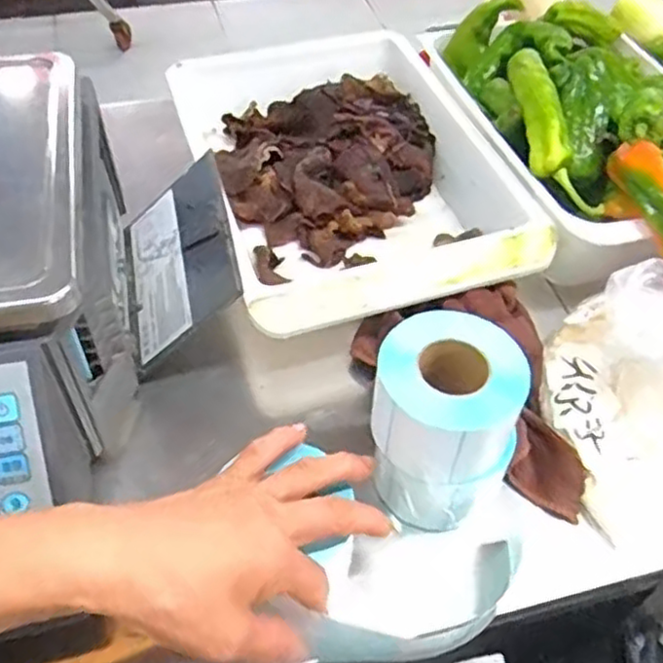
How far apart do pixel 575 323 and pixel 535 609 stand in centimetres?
20.6

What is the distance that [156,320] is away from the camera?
540 mm

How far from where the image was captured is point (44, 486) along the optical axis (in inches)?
14.99

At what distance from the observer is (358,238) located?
0.635 metres

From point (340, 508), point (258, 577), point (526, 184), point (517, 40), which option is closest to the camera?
point (258, 577)

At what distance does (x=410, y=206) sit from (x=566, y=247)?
15.9 cm

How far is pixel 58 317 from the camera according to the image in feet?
1.226

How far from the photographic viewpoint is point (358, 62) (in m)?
0.763

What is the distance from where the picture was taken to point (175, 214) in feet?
1.913

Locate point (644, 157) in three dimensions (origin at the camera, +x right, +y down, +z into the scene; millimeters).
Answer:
(245, -136, 550)

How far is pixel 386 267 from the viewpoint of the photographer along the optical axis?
514 mm

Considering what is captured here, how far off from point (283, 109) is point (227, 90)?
65 millimetres

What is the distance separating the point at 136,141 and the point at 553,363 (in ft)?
1.590

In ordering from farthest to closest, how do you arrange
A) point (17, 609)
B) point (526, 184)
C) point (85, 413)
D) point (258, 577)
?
point (526, 184), point (85, 413), point (258, 577), point (17, 609)

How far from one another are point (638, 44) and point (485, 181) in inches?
10.12

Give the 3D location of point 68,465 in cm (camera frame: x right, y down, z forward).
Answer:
(-15.7, 8.0, 42.0)

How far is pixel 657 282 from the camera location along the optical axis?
463 mm

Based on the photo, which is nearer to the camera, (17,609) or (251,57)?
(17,609)

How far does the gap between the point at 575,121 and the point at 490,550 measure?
1.217ft

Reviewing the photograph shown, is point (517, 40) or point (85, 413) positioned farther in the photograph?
point (517, 40)

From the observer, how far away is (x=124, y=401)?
50.4cm

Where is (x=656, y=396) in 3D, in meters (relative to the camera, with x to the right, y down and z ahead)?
(0.218, 0.044, 0.472)

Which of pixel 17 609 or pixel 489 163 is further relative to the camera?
pixel 489 163
